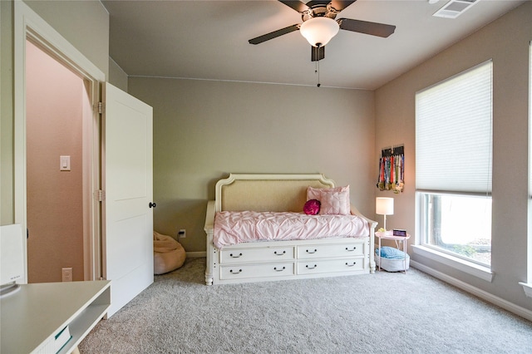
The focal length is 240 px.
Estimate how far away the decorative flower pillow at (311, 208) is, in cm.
342.6
